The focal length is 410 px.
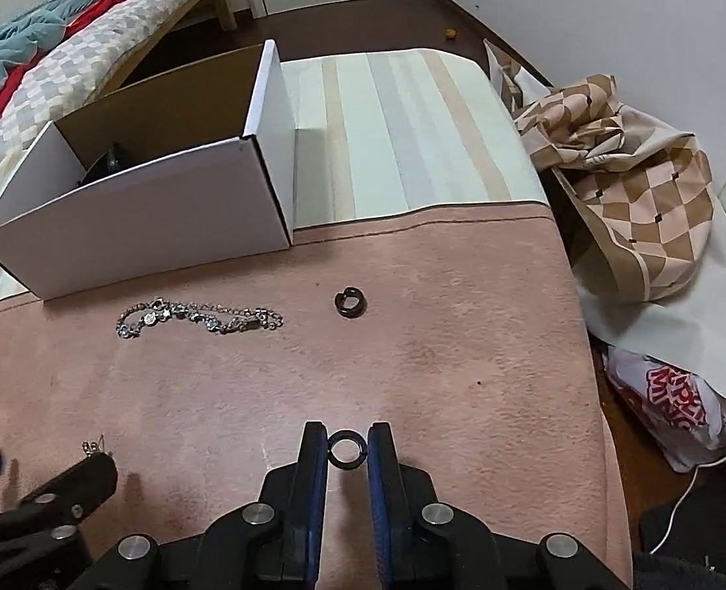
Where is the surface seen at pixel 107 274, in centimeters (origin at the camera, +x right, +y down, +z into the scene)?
(-14.5, -1.5, 19.9)

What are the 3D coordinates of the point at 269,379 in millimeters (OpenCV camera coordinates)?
(-39, 35, 165)

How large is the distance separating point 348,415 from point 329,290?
0.198 ft

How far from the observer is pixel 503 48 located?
1.204m

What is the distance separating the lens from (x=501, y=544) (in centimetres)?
6.7

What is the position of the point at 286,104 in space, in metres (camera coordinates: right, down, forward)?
(-0.046, -0.120, 0.231)

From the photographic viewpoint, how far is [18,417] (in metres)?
0.162

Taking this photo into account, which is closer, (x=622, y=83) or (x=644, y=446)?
(x=644, y=446)

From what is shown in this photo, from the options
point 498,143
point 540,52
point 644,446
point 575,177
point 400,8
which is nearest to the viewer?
point 498,143

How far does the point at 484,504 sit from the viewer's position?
12.9 centimetres

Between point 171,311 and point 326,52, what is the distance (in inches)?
60.69

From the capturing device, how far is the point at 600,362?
588mm

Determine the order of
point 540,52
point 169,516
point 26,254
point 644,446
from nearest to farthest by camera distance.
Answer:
point 169,516 → point 26,254 → point 644,446 → point 540,52

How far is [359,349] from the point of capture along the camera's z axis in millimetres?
169

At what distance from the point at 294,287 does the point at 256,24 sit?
221.1 cm

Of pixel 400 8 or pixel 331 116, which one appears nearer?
pixel 331 116

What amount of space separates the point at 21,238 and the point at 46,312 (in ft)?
0.210

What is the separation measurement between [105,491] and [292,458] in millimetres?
78

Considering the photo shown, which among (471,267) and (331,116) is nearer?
(471,267)

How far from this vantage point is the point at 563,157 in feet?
1.665

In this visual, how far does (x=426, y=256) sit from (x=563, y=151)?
17.93 inches

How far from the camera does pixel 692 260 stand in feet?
1.377

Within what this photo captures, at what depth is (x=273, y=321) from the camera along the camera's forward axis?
0.593ft
